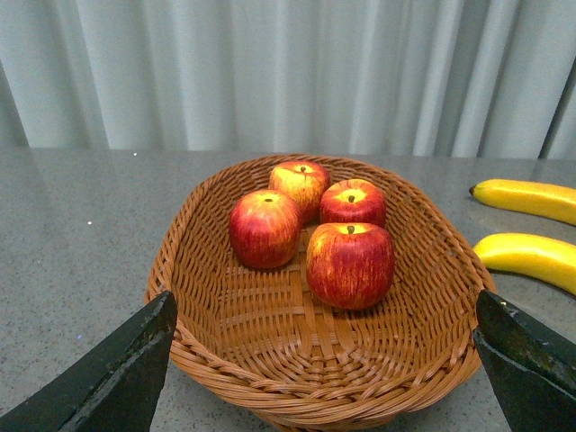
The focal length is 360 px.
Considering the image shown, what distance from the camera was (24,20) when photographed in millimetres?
573

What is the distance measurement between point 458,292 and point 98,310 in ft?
0.944

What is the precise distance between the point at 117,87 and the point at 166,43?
11.5 centimetres

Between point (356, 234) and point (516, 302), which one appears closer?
point (356, 234)

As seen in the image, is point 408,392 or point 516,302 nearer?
point 408,392

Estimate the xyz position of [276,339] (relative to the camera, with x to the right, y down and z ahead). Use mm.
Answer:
(-8, 88, 266)

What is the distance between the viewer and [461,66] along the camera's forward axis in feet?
2.009

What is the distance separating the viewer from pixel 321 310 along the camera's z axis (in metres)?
0.293

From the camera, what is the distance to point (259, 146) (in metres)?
0.696

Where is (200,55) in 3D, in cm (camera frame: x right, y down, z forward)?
(-14.6, -27.7, 59.7)

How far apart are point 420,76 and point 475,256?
0.460m

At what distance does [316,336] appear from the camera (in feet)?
0.890

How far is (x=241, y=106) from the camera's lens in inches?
26.42

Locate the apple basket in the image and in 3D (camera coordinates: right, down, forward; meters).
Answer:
[298, 396], at (0.005, 0.082, 0.167)

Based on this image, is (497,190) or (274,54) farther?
(274,54)

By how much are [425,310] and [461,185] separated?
1.131 feet

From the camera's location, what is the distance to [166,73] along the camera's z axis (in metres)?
0.630

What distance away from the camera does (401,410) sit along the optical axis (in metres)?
0.162
